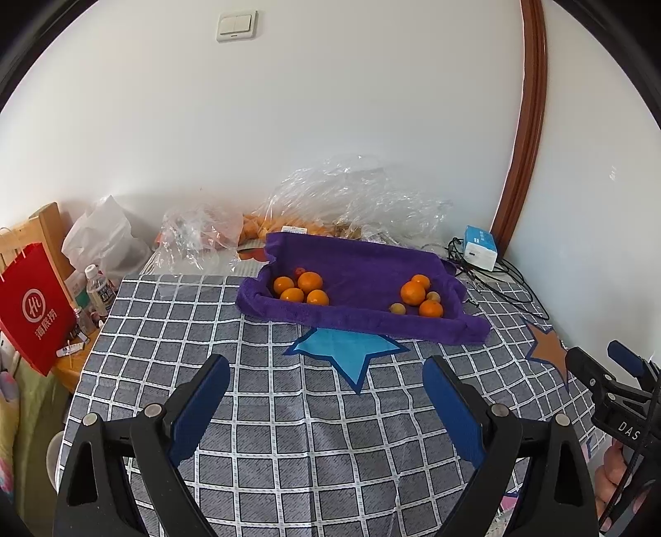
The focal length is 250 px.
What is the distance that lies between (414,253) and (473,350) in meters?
0.237

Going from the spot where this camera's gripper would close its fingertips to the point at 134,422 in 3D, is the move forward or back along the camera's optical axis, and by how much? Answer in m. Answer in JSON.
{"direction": "back", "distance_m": 0.074}

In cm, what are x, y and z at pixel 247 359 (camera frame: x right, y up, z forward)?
(-10.2, -9.3, 30.8)

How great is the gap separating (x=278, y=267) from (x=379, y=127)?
0.402 m

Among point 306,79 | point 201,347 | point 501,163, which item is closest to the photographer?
point 201,347

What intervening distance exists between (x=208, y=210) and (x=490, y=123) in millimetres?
757

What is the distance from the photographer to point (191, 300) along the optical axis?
1.226ft

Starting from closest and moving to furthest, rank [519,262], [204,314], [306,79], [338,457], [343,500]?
[343,500], [338,457], [204,314], [306,79], [519,262]

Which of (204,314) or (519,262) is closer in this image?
(204,314)

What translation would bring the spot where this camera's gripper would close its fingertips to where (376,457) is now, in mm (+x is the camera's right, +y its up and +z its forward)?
(53, -145, 92)

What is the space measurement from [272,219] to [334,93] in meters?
0.328

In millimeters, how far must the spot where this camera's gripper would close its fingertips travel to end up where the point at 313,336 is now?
225

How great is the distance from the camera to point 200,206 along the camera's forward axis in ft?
1.515

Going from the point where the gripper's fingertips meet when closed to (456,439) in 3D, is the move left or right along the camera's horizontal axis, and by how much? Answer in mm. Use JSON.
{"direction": "right", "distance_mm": 48}

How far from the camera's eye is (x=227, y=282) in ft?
1.352

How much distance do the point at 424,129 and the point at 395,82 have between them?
0.464ft

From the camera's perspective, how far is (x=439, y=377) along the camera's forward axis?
0.094 meters

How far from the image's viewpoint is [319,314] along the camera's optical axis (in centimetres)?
35.3

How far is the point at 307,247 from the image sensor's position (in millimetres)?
501

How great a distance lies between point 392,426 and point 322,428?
0.268 ft

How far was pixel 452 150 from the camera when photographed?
0.538 m

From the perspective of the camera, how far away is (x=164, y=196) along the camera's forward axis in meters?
0.532

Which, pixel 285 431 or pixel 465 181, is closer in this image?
pixel 285 431

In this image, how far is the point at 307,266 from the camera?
1.569ft

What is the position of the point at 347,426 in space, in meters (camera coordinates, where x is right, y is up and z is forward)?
(0.023, -0.154, 0.252)

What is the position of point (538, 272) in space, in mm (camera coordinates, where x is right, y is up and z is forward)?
(601, 40, 532)

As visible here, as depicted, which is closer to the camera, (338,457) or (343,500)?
(343,500)
